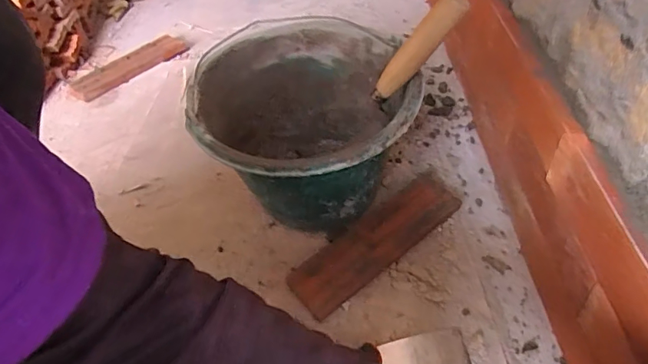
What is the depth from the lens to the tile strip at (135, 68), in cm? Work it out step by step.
Edge pixels: (72, 95), (183, 38)
Actual span across the view: about 24.2 cm
Span in the image = sqrt((183 - 72)^2 + (95 - 38)^2) = 125 px
Focal length: about 490 px
Distance = focal length * actual span / span in the image = 490 * 24.2 / 125 = 94.9 cm
